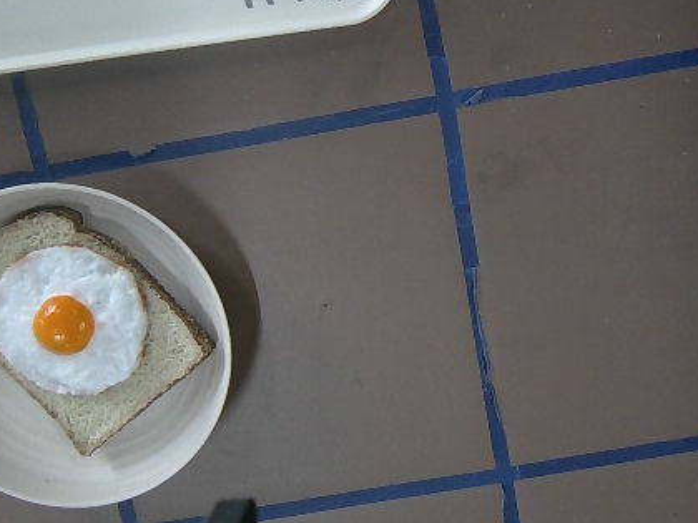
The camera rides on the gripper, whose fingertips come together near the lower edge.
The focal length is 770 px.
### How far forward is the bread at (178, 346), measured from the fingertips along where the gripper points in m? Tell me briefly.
0.297 m from the fingertips.

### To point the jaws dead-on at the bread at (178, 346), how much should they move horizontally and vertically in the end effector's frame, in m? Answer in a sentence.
It's 0.163 m left and 0.036 m down in the gripper's frame.

